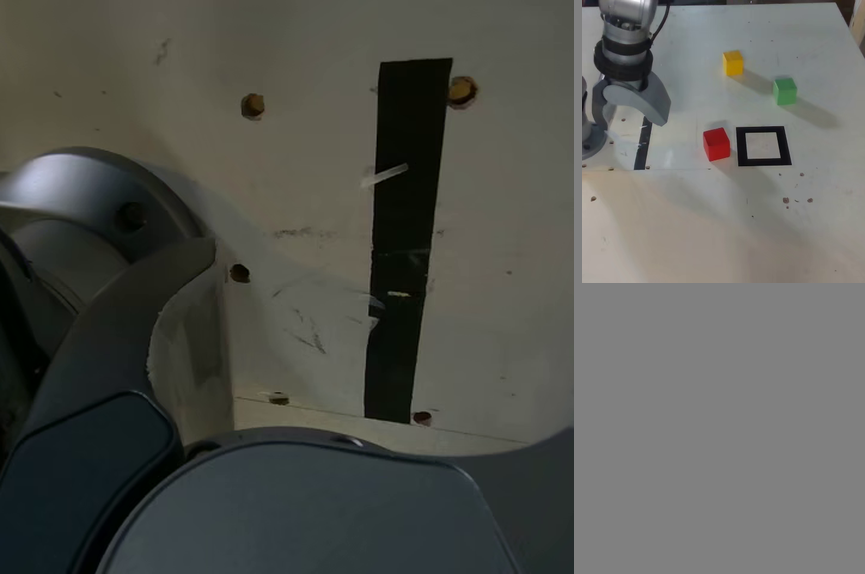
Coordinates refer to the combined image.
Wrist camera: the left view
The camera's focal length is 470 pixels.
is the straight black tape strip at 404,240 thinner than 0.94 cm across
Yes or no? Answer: No
